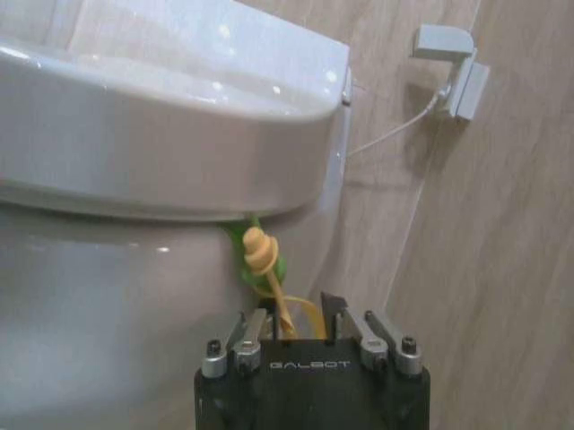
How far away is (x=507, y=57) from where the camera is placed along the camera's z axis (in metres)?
0.52

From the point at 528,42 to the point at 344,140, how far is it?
314mm

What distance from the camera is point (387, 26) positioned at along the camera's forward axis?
0.74m

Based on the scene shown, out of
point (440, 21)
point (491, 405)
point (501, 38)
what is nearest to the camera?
point (491, 405)

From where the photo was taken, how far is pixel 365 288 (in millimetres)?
791

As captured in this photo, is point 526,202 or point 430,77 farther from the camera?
point 430,77

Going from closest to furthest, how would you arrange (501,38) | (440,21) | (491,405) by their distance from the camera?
(491,405) < (501,38) < (440,21)

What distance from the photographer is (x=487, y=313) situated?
36.9cm

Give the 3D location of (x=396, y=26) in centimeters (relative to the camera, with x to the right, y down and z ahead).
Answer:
(27.1, -36.7, 73.6)

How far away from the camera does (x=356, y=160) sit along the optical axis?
78.3 cm

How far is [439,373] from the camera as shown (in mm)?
431

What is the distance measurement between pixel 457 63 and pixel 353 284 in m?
0.46

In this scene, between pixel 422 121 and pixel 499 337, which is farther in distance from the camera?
pixel 422 121

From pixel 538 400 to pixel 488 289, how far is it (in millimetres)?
126

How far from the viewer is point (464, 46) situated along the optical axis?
1.970ft

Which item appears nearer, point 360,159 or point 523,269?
point 523,269

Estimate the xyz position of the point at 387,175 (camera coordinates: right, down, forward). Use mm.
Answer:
(262, -88, 781)

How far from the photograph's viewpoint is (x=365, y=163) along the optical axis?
30.76 inches

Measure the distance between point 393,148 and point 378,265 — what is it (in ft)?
0.79

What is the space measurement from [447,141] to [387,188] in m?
0.16

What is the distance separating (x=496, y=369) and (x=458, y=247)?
0.18m

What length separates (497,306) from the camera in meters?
0.36

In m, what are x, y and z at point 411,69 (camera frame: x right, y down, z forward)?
(0.314, -0.292, 0.754)
